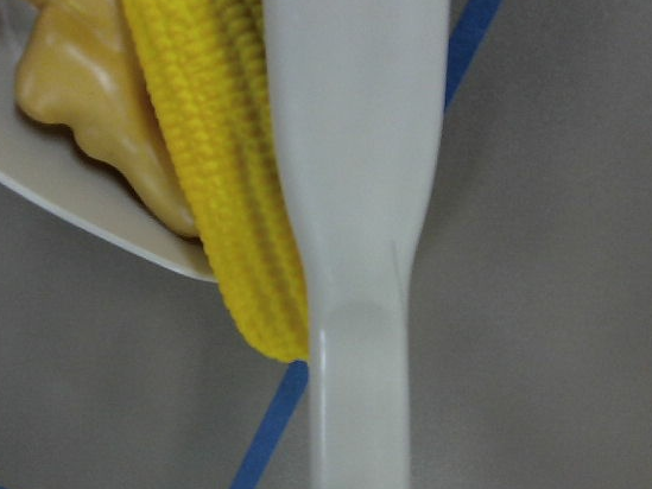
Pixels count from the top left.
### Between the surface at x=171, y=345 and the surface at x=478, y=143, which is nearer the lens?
the surface at x=478, y=143

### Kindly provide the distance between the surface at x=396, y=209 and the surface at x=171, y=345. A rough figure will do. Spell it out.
fifteen centimetres

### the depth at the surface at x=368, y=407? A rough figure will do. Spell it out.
twelve centimetres

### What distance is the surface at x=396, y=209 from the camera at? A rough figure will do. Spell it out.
eleven centimetres

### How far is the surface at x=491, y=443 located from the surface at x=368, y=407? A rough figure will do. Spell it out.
thirteen centimetres

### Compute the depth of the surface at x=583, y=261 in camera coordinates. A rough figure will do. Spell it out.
twenty centimetres

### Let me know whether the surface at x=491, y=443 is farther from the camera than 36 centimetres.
no

